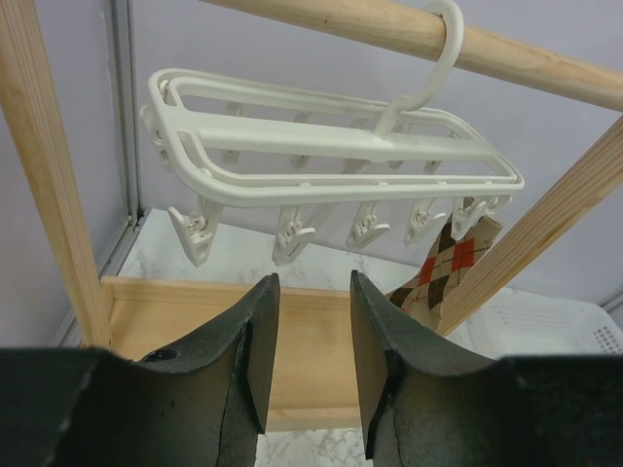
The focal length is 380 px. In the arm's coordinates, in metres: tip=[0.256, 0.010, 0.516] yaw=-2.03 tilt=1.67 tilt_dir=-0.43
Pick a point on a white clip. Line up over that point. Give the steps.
White clip: pixel (421, 221)
Going straight down, the gripper lands: below the image
Offset right in the image ~ 0.123 m
Offset up in the image ~ 0.161 m
Image right, in the arm's axes = (cos(yaw), sin(yaw)) = (cos(-2.03), sin(-2.03)) = (-0.443, -0.896)
Image up, in the arm's axes = (-sin(yaw), cos(yaw)) = (0.896, -0.443)
Move = offset right * image right + offset up * image up = 0.123 * (-0.443, -0.896) + 0.161 * (0.896, -0.443) = (0.090, -0.182) m
Target = tip + move = (0.256, 0.010) + (0.090, -0.182) = (0.346, -0.172) m
Distance to move = sqrt(0.090**2 + (-0.182)**2) = 0.203 m
Lined up to begin with (within 0.02 m)? 0.203 >= 0.02, so no
